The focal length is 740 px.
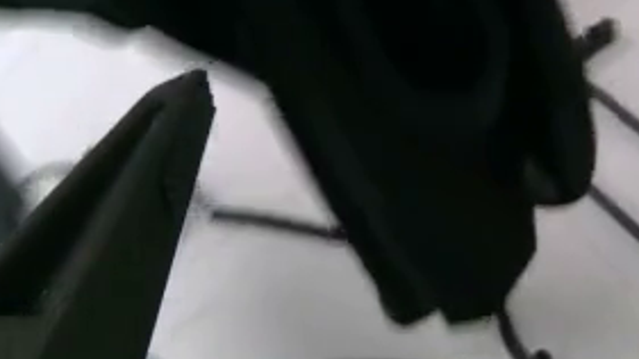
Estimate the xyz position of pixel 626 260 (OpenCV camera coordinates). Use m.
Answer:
(0.467, 0.125, 1.084)

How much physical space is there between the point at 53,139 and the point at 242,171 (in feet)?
1.234

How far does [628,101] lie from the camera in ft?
3.956

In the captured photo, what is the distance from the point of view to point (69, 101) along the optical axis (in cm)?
146.1

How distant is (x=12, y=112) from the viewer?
1476mm

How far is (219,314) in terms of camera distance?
46.93 inches

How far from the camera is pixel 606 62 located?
1.254 m

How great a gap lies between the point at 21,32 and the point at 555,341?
1199 millimetres

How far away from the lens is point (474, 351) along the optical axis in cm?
107.3

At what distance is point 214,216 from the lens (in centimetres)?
127.4

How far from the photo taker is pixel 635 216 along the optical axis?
1.111 meters

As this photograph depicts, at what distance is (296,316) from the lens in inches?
45.70

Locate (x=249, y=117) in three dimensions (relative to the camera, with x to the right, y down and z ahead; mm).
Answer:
(-124, -116, 1356)

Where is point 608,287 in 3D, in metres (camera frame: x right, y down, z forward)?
(0.432, 0.163, 1.073)
